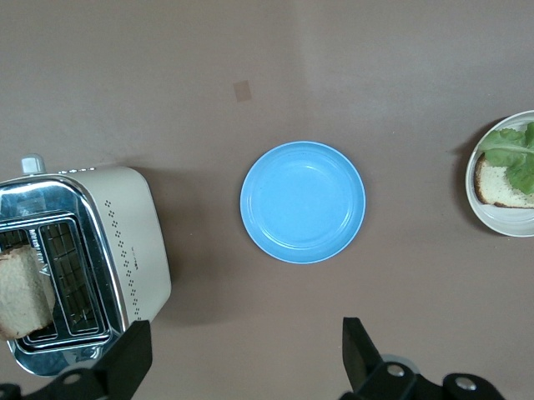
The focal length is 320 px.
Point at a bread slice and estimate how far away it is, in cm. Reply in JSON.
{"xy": [27, 292], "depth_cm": 37.5}
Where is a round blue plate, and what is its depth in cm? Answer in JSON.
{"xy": [303, 193], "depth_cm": 52.7}
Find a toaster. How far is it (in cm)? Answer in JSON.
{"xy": [89, 222], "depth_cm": 36.4}
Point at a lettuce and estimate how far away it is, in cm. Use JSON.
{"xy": [506, 147], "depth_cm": 48.9}
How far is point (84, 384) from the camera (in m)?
0.10
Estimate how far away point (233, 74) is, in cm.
50.5
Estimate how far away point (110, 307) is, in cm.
38.3
